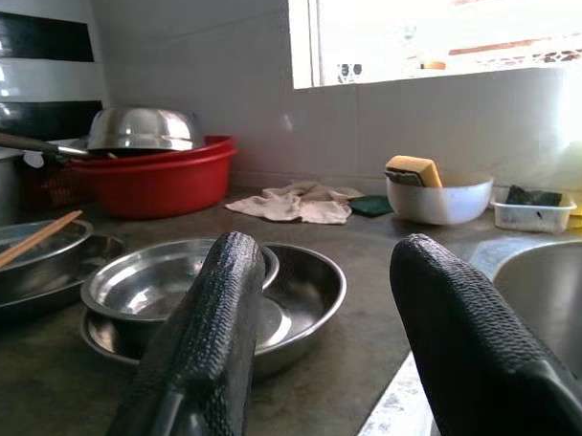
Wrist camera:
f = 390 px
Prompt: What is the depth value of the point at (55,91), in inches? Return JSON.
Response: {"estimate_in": 37.0}

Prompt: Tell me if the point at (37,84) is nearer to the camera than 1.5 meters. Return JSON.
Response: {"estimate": true}

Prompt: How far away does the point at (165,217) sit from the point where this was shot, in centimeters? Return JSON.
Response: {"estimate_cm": 64.8}

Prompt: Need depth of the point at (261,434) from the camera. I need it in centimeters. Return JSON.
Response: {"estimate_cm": 20.7}

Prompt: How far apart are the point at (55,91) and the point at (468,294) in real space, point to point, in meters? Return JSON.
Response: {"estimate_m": 1.104}

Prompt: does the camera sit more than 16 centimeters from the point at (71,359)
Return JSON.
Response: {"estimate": true}

